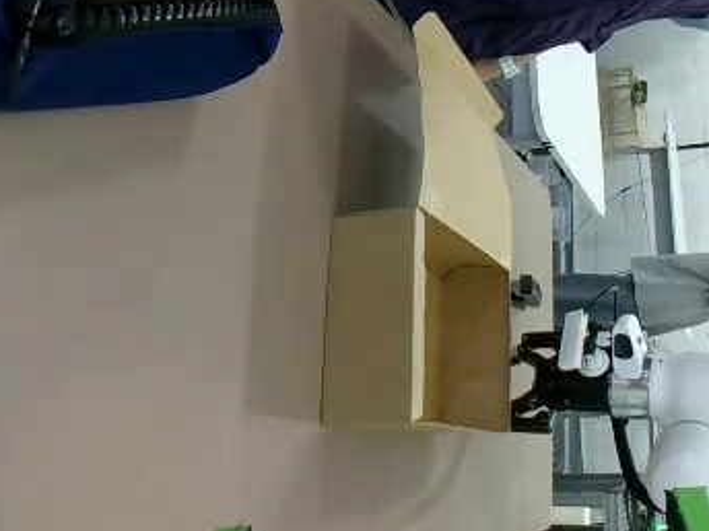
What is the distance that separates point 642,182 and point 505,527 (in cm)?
380.0

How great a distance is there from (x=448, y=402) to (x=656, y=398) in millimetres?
260

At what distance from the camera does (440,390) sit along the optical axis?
823 mm

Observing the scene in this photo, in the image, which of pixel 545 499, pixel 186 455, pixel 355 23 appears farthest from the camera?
pixel 545 499

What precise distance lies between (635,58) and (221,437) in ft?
15.437

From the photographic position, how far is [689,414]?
82.4 cm

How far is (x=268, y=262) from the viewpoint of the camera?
0.574 m

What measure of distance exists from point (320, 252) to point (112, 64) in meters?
0.296

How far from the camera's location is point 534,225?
1189 millimetres

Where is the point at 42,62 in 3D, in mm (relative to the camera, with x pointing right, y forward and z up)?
(-152, 331, 98)

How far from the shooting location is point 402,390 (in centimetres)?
58.3

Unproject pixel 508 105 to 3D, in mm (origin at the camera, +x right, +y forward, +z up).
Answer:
(279, 1343, 299)

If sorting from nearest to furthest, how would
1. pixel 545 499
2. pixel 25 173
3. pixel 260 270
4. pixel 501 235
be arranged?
pixel 25 173 < pixel 260 270 < pixel 501 235 < pixel 545 499

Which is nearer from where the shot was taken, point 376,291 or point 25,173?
point 25,173

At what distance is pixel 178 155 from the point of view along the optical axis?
49.2 cm

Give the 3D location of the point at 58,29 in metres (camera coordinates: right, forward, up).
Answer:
(-0.136, 0.312, 0.107)

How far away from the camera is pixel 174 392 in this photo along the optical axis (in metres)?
0.471

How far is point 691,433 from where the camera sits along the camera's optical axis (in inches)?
32.36

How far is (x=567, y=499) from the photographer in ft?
8.659

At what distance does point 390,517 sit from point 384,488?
3.3cm

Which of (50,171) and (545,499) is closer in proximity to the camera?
(50,171)

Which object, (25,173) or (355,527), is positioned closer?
(25,173)

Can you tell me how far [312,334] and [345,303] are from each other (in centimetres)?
4.0
